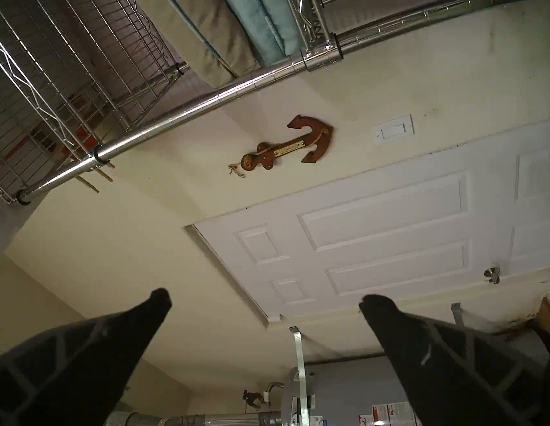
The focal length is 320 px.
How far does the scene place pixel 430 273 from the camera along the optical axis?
1.402 metres

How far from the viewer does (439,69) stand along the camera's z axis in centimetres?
81.4

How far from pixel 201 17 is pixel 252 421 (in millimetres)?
2129

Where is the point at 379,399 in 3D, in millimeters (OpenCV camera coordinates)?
(533, 932, 1479)

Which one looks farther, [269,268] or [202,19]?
[269,268]

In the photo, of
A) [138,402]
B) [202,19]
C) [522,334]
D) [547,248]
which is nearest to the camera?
[202,19]

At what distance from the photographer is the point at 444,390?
7.2cm

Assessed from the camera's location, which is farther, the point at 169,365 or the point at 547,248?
the point at 169,365

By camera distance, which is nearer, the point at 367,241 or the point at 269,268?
the point at 367,241

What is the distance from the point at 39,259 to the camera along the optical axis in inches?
59.96

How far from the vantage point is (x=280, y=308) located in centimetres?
168.6

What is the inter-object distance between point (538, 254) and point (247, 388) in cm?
215.0

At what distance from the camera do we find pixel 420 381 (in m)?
0.079

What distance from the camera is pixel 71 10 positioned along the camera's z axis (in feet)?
2.232

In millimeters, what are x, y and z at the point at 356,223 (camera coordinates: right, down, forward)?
(321, 39, 1235)

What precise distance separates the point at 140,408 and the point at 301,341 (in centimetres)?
133.1

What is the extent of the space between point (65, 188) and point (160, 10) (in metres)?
1.080

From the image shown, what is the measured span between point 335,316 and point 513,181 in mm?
1036

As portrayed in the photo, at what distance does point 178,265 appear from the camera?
57.00 inches

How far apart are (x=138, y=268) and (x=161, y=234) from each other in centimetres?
31.6

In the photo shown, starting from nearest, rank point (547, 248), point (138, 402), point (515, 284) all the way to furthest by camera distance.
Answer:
point (547, 248) → point (515, 284) → point (138, 402)

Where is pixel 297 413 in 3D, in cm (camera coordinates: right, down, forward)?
(12.9, 108.3, 159.0)

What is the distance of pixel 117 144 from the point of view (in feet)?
1.490
